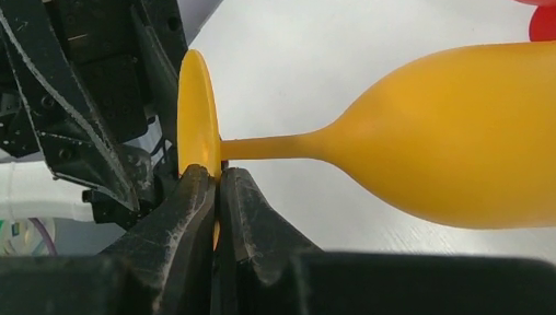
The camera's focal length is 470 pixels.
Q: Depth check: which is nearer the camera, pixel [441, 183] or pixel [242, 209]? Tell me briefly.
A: Pixel [242, 209], it seems.
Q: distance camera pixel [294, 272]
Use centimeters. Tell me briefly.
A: 4.0 centimetres from the camera.
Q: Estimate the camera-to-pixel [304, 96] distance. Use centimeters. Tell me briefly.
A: Depth: 53.8 centimetres.
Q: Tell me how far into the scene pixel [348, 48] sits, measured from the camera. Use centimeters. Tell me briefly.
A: It's roughly 51.4 centimetres from the lens.
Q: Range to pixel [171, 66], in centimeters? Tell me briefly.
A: It's roughly 22.3 centimetres from the lens.
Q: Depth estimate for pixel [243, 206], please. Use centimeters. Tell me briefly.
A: That's 10.6 centimetres.
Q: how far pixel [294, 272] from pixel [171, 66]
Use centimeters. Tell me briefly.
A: 19.8 centimetres or so.
